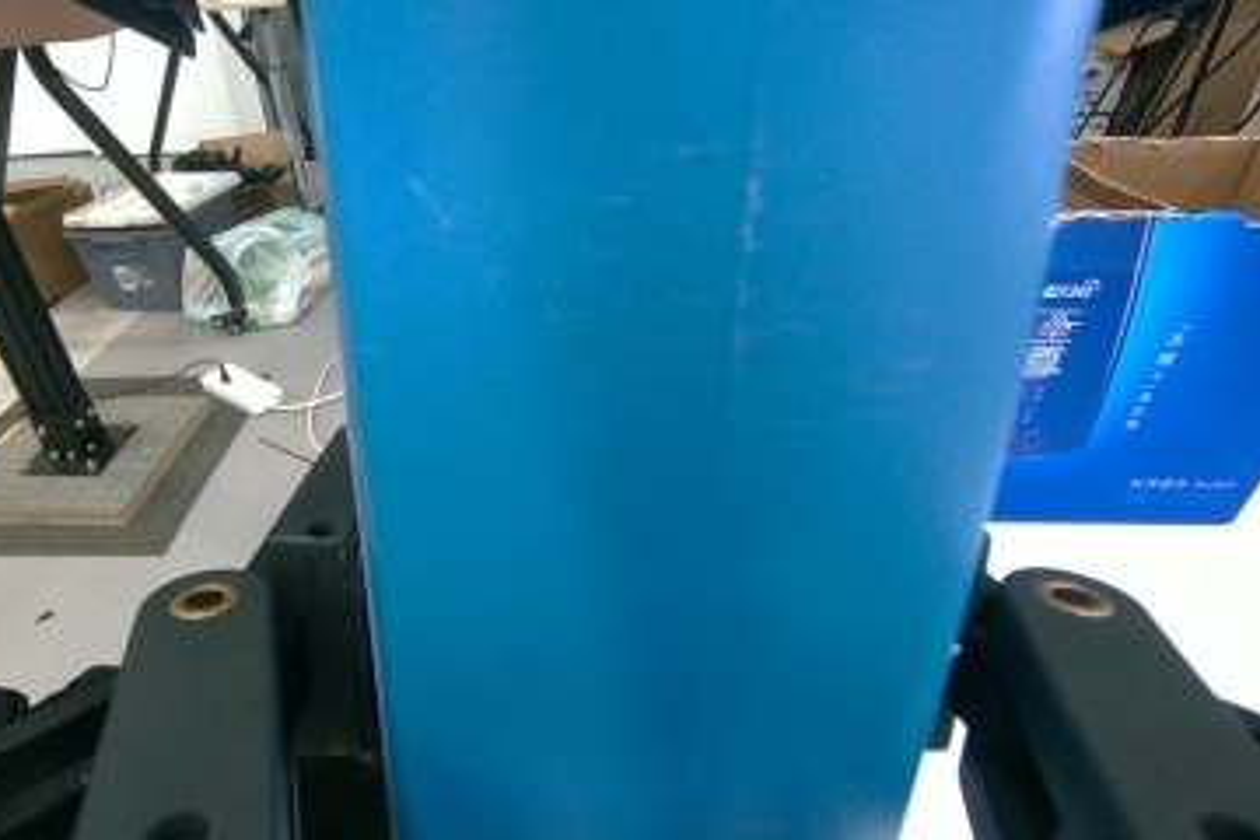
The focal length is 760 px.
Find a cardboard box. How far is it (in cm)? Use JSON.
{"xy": [1139, 411], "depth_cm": 34.1}
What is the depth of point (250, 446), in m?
1.687
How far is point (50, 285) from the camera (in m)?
2.465
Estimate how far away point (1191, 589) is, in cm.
34.6
